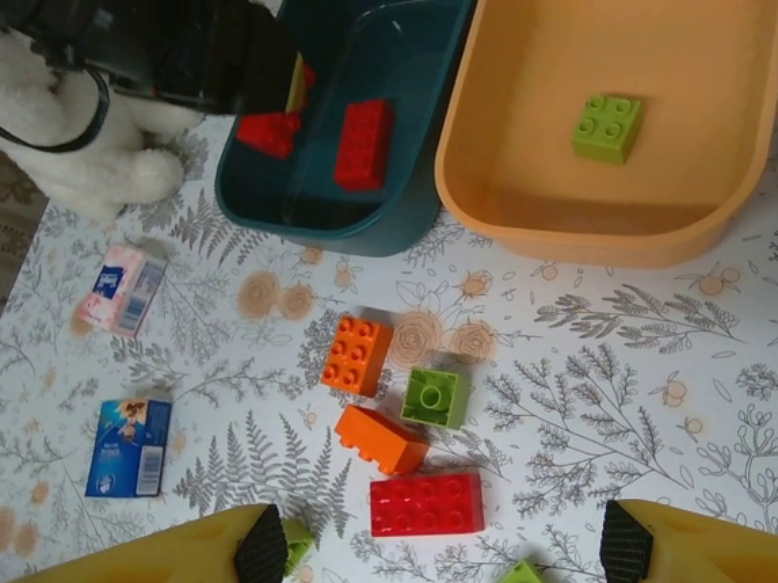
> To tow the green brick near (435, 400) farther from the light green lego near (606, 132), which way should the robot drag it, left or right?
left
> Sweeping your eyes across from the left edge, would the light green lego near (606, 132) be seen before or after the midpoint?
after
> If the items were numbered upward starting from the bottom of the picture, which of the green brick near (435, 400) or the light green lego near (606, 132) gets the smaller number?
the green brick
